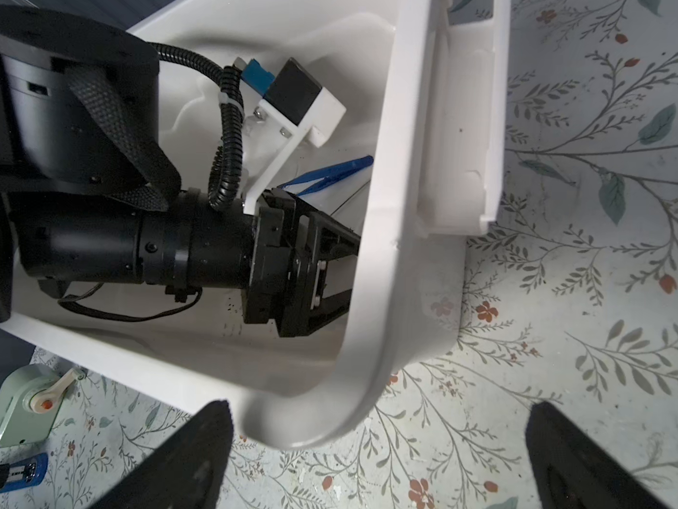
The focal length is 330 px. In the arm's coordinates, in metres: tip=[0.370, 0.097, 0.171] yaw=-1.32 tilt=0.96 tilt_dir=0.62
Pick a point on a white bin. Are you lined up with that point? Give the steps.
White bin: pixel (346, 11)
Spot straight below the gripper: (376, 420)
Error right in the picture ≈ -0.033 m
Error up in the picture ≈ 0.221 m
Picture right, in the arm's axes = (cos(yaw), sin(yaw)) = (cos(-1.32), sin(-1.32)) = (0.248, -0.969)
Picture up, in the arm's axes = (-sin(yaw), cos(yaw)) = (0.969, 0.248)
Move = error right × picture right + error up × picture up = -0.033 × (0.248, -0.969) + 0.221 × (0.969, 0.248) = (0.206, 0.087) m
New position = tip + move = (0.370, 0.097) + (0.206, 0.087) = (0.576, 0.184) m
Length of the move = √(0.206² + 0.087²) = 0.224 m
Lined up (within 0.02 m)? 0.224 ≥ 0.02, so no
